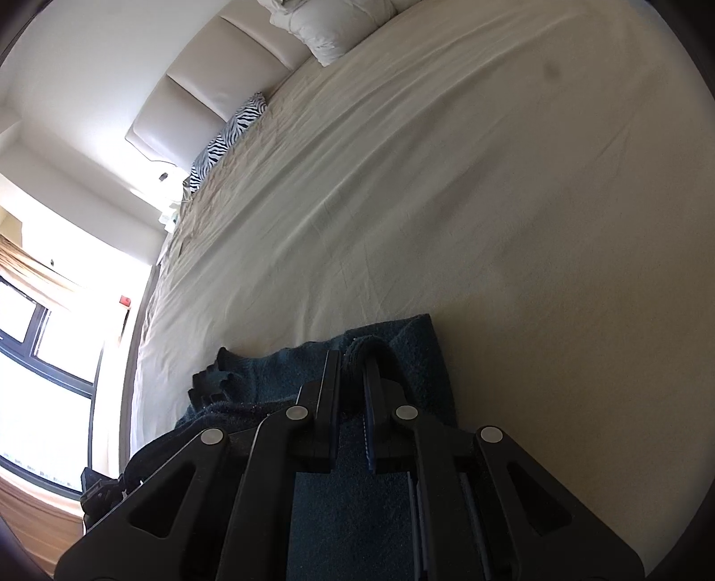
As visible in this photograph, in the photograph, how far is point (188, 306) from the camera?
46.6cm

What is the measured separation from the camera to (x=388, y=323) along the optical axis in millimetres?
167

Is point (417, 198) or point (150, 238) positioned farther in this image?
point (150, 238)

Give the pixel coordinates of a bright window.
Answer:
(40,340)

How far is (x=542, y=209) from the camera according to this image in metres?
0.14

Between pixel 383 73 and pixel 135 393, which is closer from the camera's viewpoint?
pixel 383 73

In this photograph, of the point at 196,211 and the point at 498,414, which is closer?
the point at 498,414

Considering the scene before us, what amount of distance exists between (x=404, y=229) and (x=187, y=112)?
1.64 meters

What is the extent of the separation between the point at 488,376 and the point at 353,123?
347 millimetres

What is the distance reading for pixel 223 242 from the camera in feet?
1.55

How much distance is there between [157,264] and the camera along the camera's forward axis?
5.531 ft

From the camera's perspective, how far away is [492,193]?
171 millimetres

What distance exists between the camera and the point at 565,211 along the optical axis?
13.1 centimetres

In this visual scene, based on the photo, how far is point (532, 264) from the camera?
0.458 ft

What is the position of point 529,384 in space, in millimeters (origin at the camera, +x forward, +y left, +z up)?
(117, -93, -51)

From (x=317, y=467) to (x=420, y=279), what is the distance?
14.4 centimetres

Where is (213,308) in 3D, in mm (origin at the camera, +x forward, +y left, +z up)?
(374, 206, -30)

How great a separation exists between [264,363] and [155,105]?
1.75 metres
